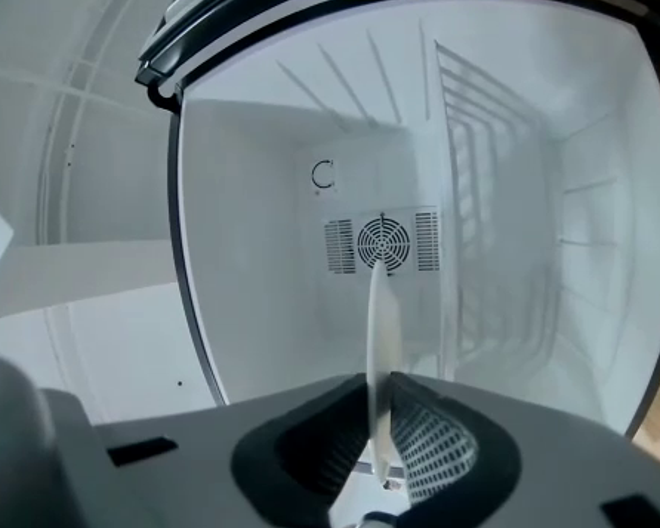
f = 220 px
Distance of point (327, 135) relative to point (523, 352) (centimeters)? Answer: 44.6 cm
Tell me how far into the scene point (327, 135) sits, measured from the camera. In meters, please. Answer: 0.306 m
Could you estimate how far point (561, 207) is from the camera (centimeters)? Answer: 19.1 cm
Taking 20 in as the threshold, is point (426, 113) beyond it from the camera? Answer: no
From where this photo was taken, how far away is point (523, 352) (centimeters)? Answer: 24.6 cm
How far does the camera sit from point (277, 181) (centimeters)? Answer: 31.8 cm
